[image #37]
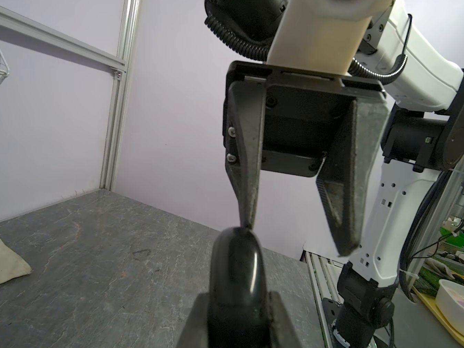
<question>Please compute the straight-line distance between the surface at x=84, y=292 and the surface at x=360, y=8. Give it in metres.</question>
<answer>0.495 m</answer>
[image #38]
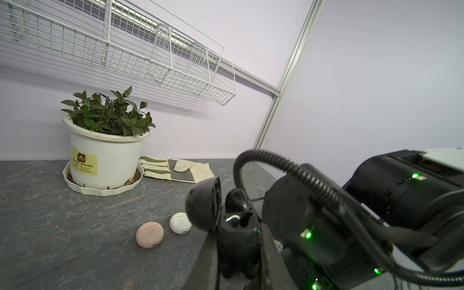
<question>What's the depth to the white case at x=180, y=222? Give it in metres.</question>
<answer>0.366 m</answer>
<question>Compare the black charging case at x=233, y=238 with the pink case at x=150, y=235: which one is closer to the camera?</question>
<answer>the black charging case</answer>
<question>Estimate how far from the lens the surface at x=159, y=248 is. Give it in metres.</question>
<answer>0.321 m</answer>
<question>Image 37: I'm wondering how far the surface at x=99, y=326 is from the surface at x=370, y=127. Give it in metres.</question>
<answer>0.425 m</answer>
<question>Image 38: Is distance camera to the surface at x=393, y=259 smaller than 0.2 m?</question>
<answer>yes</answer>
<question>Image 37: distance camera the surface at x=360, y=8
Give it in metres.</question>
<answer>0.102 m</answer>
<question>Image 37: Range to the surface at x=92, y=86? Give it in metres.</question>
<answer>0.686 m</answer>
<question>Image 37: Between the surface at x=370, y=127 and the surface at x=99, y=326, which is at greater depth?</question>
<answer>the surface at x=99, y=326</answer>
